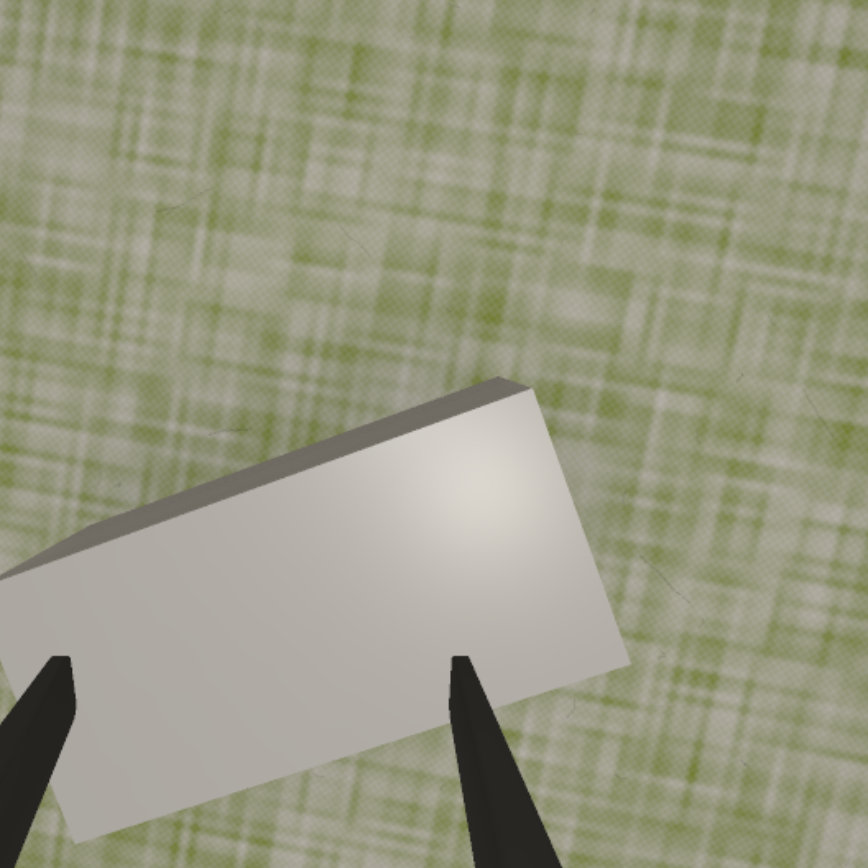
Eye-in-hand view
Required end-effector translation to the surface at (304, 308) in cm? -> 0.3 cm right, 3.1 cm up and 8.3 cm forward in the gripper frame.
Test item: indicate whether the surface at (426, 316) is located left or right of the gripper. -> My answer: right.
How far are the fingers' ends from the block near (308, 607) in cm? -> About 2.2 cm.
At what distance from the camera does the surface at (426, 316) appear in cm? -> 17.8 cm or so.
